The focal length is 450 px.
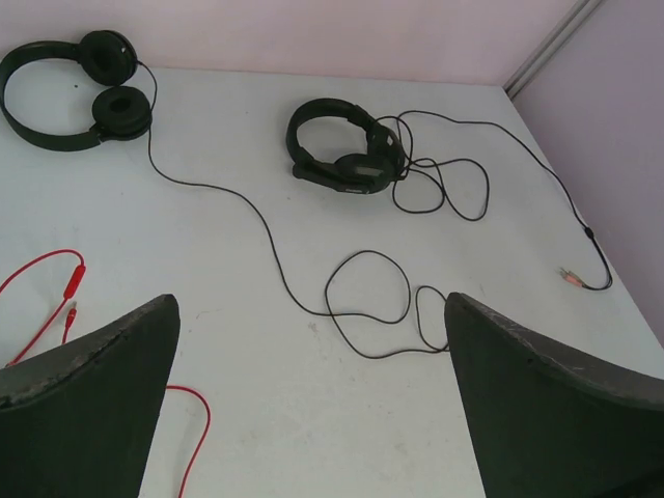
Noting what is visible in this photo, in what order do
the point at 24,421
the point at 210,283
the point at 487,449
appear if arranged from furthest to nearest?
1. the point at 210,283
2. the point at 487,449
3. the point at 24,421

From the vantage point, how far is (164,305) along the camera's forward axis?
131 mm

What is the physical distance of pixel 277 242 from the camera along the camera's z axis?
58.6cm

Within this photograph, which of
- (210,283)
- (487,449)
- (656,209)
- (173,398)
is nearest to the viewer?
(487,449)

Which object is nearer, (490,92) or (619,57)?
(619,57)

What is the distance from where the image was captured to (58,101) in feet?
1.855

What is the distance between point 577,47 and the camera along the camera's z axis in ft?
2.847

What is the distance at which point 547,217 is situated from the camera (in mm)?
819

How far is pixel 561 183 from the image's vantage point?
89.5cm

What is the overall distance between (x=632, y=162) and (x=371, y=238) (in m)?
0.524

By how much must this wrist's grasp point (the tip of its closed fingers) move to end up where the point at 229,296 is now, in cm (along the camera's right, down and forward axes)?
(-11.5, 3.8, 37.7)

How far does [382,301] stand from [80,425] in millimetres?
532

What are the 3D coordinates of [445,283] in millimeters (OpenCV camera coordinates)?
(165, 51, 656)

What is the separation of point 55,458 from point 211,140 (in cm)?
59.4

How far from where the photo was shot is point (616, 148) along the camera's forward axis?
2.711ft

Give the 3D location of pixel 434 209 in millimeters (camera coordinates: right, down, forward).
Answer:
(163, -64, 722)

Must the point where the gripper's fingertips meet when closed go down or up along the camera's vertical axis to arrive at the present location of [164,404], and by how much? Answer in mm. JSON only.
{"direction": "down", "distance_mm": 139}

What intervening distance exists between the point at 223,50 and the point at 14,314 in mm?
468

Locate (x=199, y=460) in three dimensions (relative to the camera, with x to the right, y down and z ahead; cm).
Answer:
(-13.1, 20.8, 43.4)

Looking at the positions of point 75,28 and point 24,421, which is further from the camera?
point 75,28

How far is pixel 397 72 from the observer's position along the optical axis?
0.845m

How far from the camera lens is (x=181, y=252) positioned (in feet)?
1.737

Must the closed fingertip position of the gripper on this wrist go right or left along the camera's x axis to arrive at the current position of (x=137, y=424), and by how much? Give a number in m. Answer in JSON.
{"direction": "left", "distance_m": 0.042}

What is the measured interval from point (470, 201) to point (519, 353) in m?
0.701

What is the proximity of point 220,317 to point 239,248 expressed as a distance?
3.76 inches

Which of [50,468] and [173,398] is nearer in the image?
[50,468]

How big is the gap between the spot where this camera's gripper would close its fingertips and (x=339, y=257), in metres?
0.462
